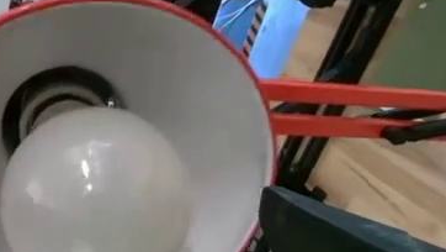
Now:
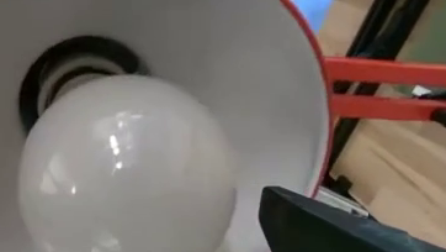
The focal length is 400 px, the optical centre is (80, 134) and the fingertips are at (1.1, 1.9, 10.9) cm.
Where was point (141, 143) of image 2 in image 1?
[109, 168]
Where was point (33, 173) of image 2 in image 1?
[16, 187]
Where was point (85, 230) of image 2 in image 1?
[61, 243]
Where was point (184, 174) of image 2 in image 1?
[146, 195]
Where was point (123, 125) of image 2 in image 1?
[93, 153]
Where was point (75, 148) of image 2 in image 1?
[52, 171]
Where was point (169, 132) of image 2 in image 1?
[134, 159]
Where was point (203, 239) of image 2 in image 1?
[164, 251]
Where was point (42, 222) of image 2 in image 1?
[22, 237]
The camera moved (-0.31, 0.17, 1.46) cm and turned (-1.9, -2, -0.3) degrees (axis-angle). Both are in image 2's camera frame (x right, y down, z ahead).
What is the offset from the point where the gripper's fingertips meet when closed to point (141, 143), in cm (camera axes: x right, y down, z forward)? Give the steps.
Match in image 1: (109, 168)
Lens distortion: small
With the camera's turn undone = (109, 168) rotated by (1.9, 2, 0.3) degrees = (123, 155)
Disparity in x = 123 − 141 = -18 px
Pixels from centre = 123 − 80 = 43 px
Depth = (focal length × move right − pixels from centre × move ahead) / disparity = (400 × (-0.31) − 43 × 1.46) / (-18) = (-124 − 62.78) / (-18) = -186.78 / (-18) = 10.4 cm
Right of the camera = (x − centre x) × depth / focal length = (141 − 80) × 10.4 / 400 = 1.6 cm
Down from the camera = (y − centre y) × depth / focal length = (143 − 134) × 10.4 / 400 = 0.2 cm
From the fingertips = (right, down, depth) − fingertips = (1.6, 0.2, 10.4) − (1.1, 1.9, 10.9) = (0.5, -1.7, -0.5) cm
Is that point where the fingertips would close? maybe
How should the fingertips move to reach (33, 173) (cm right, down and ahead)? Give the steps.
Match in image 1: (16, 187)
Lens distortion: small
With the camera's turn undone = (16, 187) rotated by (1.9, 2, 0.3) degrees = (30, 173)
Disparity in x = 30 − 33 = -3 px, too small to triangulate
Estimated depth ≈ 11.6 cm
Right of the camera = (x − centre x) × depth / focal length = (33 − 80) × 11.6 / 400 = -1.4 cm
Down from the camera = (y − centre y) × depth / focal length = (173 − 134) × 11.6 / 400 = 1.1 cm
From the fingertips = (right, down, depth) − fingertips = (-1.4, 1.1, 11.6) − (1.1, 1.9, 10.9) = (-2.5, -0.8, 0.7) cm
Is that point where the fingertips would close? maybe
